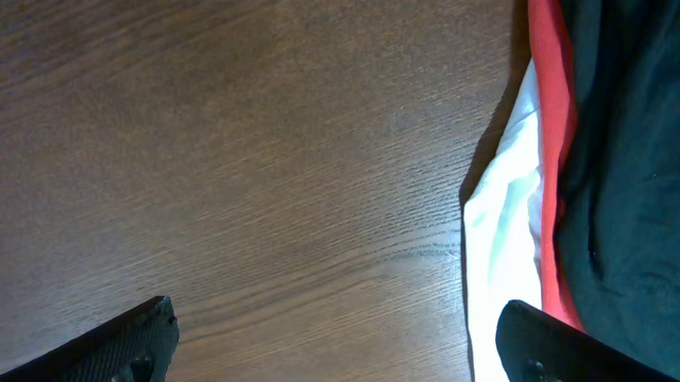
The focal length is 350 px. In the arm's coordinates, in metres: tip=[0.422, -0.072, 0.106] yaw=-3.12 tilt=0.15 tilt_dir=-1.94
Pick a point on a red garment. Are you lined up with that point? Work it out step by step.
Red garment: at (548, 36)
Going straight down, the gripper lands at: (326, 190)
Gap right in the image: about 0.113 m
Gap up in the image: about 0.087 m
Image right, in the arm's axes = (cos(yaw), sin(yaw)) = (cos(-3.12), sin(-3.12)) = (-1.000, -0.022)
Image up, in the arm's axes = (-sin(yaw), cos(yaw)) = (0.022, -1.000)
Move = gap right * image right + gap up * image up = 0.113 * (-1.000, -0.022) + 0.087 * (0.022, -1.000) = (-0.111, -0.089) m
New position = tip + move = (0.422, -0.072) + (-0.111, -0.089) = (0.311, -0.161) m
Length of the move = sqrt((-0.111)^2 + (-0.089)^2) = 0.142 m
Lined up (within 0.02 m)? 0.142 >= 0.02, so no
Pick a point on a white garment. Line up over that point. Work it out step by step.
White garment: at (502, 213)
Going straight down, the gripper lands at: (326, 190)
Gap right in the image: about 0.110 m
Gap up in the image: about -0.014 m
Image right, in the arm's axes = (cos(yaw), sin(yaw)) = (cos(-3.12), sin(-3.12)) = (-1.000, -0.022)
Image up, in the arm's axes = (-sin(yaw), cos(yaw)) = (0.022, -1.000)
Move = gap right * image right + gap up * image up = 0.110 * (-1.000, -0.022) + (-0.014) * (0.022, -1.000) = (-0.110, 0.012) m
New position = tip + move = (0.422, -0.072) + (-0.110, 0.012) = (0.312, -0.060) m
Length of the move = sqrt((-0.110)^2 + 0.012^2) = 0.111 m
Lined up to begin with (within 0.02 m)? 0.111 >= 0.02, so no
